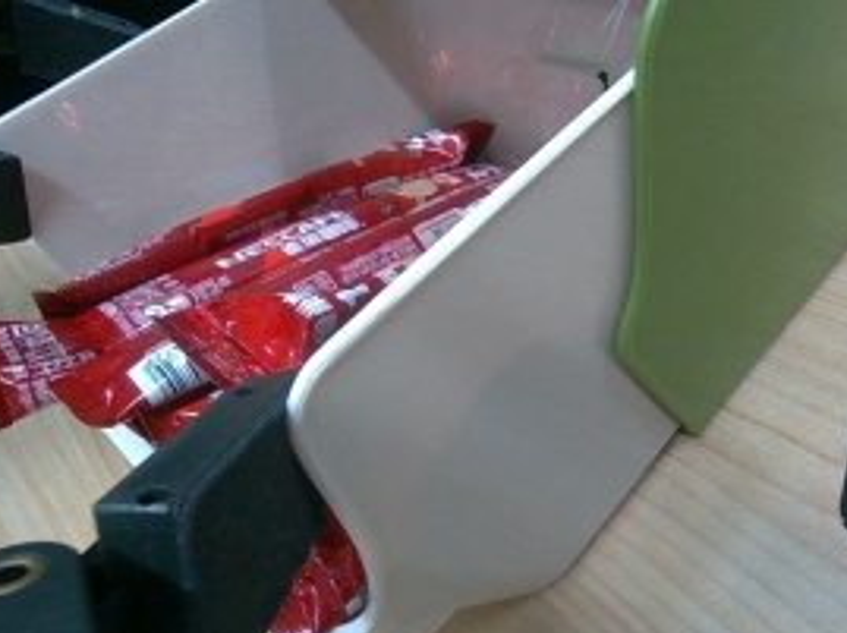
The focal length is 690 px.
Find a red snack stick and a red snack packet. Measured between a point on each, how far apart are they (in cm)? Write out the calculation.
Red snack stick: pixel (14, 354), depth: about 15.7 cm
Red snack packet: pixel (357, 181), depth: about 20.0 cm
Difference across the image: about 8.7 cm
Depth difference = 20.0 - 15.7 = 4.3 cm
Distance = sqrt(difference across the image^2 + depth difference^2) = sqrt(8.7^2 + 4.3^2) = 9.7 cm
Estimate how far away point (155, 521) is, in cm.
6.1
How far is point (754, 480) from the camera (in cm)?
18.6
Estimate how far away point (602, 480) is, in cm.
16.8
